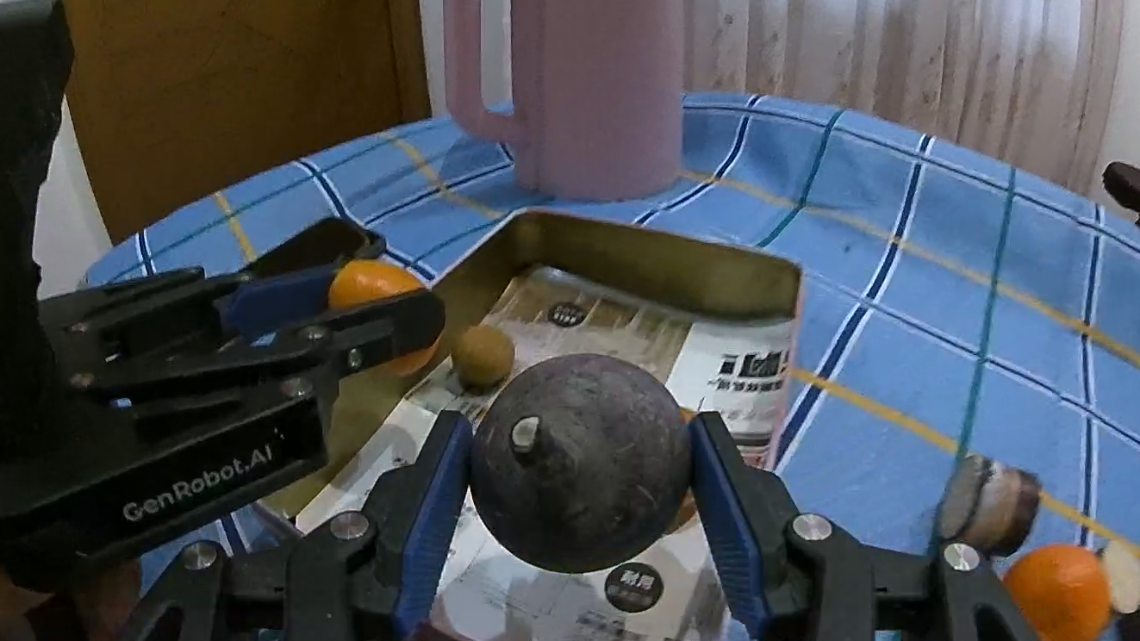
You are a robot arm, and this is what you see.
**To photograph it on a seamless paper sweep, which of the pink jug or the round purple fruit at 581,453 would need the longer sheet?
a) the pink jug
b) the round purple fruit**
a

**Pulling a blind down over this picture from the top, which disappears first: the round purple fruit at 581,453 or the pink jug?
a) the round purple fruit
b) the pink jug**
b

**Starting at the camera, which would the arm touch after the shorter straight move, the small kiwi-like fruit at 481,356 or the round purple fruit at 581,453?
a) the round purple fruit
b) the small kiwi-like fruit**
a

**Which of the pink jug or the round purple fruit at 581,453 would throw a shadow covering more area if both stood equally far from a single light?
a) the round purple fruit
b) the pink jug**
b

